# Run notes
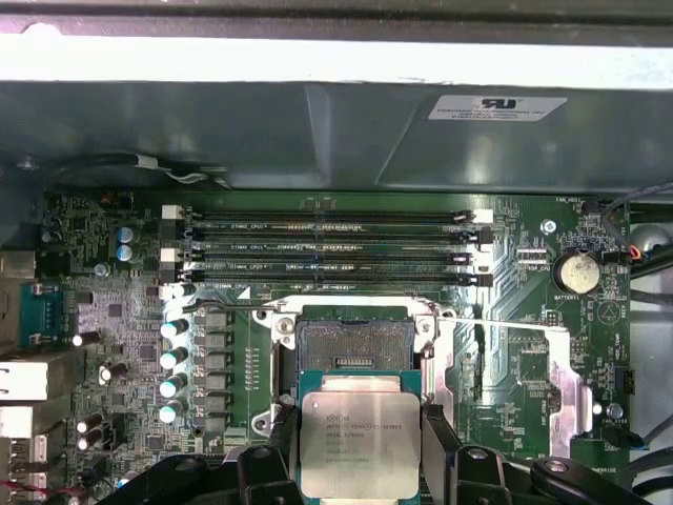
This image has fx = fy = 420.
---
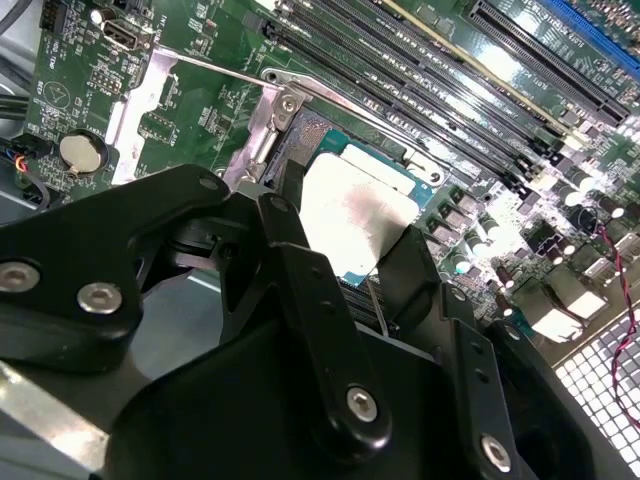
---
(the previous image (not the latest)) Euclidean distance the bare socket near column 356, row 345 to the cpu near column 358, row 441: 6.5 centimeters
